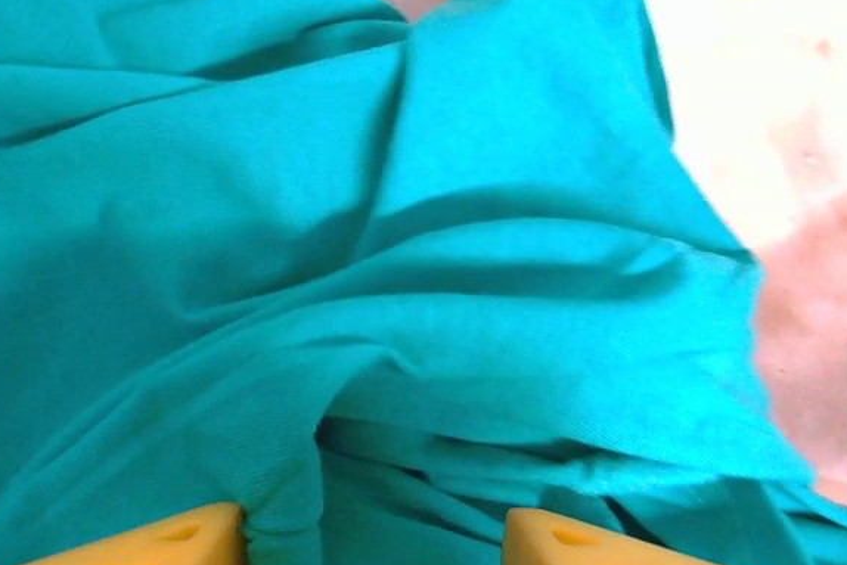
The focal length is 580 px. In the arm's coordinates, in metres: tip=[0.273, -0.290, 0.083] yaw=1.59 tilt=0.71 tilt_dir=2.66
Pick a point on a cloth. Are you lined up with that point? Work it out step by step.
Cloth: pixel (285, 251)
Going straight down, the gripper lands at: (344, 518)
Offset right in the picture ≈ -0.010 m
Offset up in the picture ≈ 0.053 m
Picture right, in the arm's axes = (cos(yaw), sin(yaw)) = (cos(1.59), sin(1.59)) = (-0.019, 1.000)
Picture up, in the arm's axes = (-sin(yaw), cos(yaw)) = (-1.000, -0.019)
Move = offset right × picture right + offset up × picture up = -0.010 × (-0.019, 1.000) + 0.053 × (-1.000, -0.019) = (-0.053, -0.011) m
New position = tip + move = (0.273, -0.290) + (-0.053, -0.011) = (0.220, -0.301) m
Distance to move = √((-0.053)² + (-0.011)²) = 0.054 m
Lined up (within 0.02 m)? 0.054 ≥ 0.02, so no
